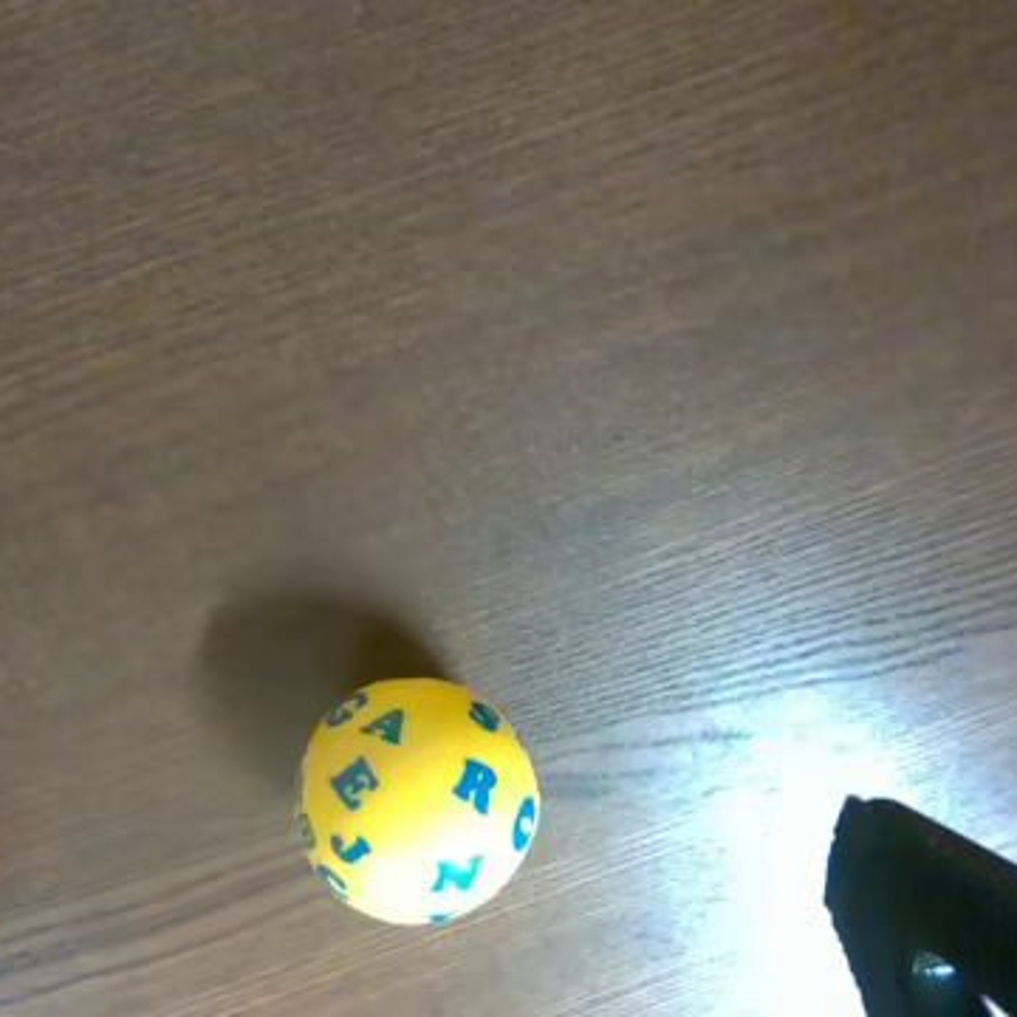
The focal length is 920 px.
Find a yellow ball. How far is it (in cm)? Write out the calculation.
Position in the image: (416, 792)
Edges: (418, 679), (418, 922)
Size in pixels = 922 - 679 = 243 px
Actual size ≈ 6.0 cm
Distance from the camera = focal length · actual size / size in pixels = 920 · 6.0 / 243 = 22.7 cm
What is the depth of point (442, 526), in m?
0.279
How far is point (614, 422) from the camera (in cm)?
27.9
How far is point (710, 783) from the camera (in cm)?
30.1
